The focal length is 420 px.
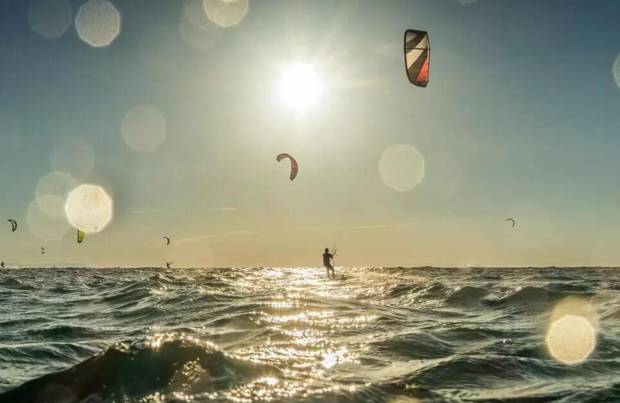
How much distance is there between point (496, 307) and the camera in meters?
13.8

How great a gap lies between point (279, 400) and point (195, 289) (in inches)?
611

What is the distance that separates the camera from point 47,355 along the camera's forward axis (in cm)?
736

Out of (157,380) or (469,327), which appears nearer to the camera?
(157,380)

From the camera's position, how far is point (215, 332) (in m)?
9.48

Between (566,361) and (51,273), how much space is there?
6545 centimetres

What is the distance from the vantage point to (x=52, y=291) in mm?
21572

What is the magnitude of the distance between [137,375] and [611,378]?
6.28 meters

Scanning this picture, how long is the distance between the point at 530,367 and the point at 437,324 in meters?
4.11

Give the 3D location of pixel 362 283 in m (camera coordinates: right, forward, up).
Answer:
(3.35, 27.29, -5.29)

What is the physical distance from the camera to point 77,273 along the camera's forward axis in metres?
58.3

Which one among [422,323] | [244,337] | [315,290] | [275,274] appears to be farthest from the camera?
[275,274]

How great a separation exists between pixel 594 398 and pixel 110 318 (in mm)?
11503

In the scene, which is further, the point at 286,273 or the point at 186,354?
the point at 286,273

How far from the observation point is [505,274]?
42944 mm

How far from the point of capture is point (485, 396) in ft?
16.7

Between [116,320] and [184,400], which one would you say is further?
[116,320]

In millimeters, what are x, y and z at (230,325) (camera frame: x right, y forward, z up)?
(-1886, 10126, -2967)

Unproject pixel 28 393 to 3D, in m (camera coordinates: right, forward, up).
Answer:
(-3.19, 4.82, -2.18)

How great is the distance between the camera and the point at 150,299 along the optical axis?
1572cm

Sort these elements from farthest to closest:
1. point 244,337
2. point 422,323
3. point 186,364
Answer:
point 422,323
point 244,337
point 186,364

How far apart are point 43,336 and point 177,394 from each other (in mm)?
6554

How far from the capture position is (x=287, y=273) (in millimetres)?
58802
